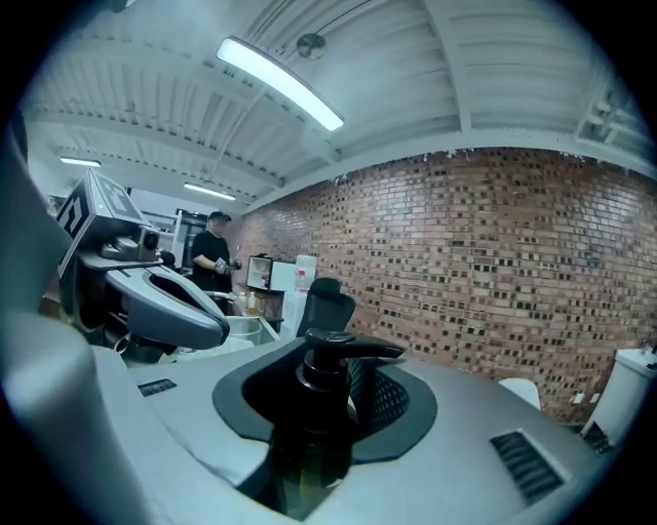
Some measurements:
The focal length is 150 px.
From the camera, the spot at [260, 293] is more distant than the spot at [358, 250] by 65 centimeters.
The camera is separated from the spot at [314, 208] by 304 centimeters.
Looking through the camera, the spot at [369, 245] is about 215 centimeters away.
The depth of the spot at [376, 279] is 202 centimeters.
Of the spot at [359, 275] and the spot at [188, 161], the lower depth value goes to the spot at [359, 275].
